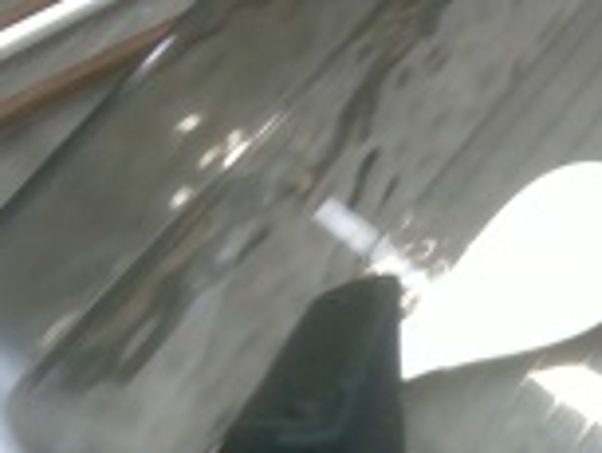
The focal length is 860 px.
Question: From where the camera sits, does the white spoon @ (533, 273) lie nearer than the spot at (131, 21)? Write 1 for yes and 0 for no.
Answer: 1

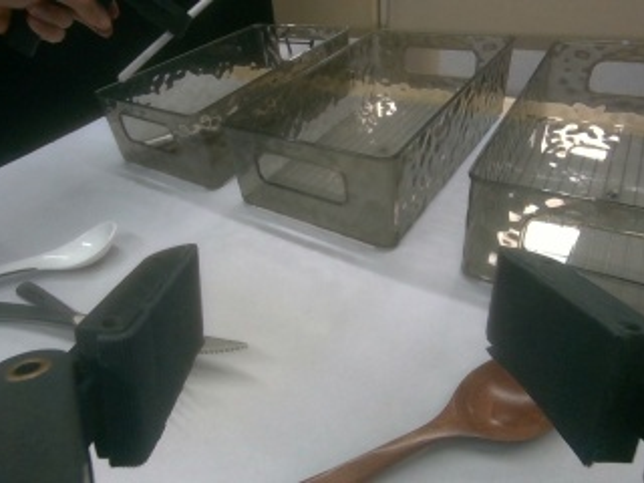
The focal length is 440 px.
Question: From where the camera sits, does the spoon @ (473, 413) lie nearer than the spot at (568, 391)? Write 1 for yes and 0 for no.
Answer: 0

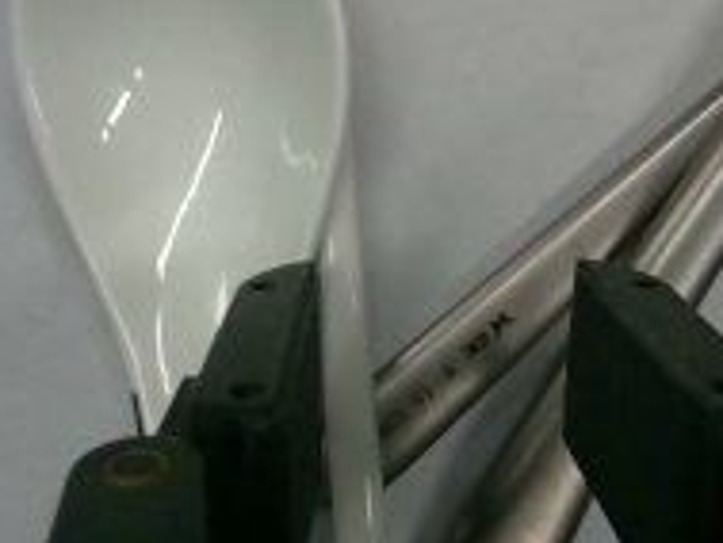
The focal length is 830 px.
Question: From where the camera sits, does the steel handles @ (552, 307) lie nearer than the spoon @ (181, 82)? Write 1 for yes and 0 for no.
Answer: 0

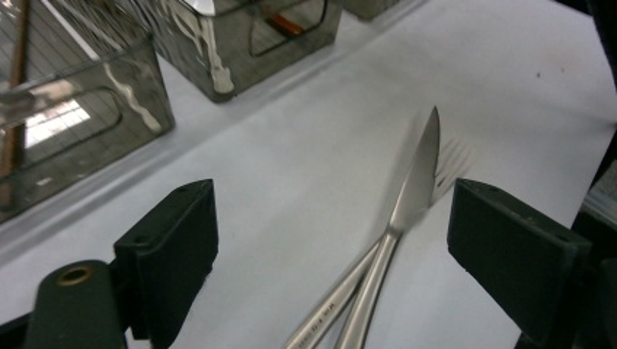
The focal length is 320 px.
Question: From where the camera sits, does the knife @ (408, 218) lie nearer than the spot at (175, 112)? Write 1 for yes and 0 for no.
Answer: 1

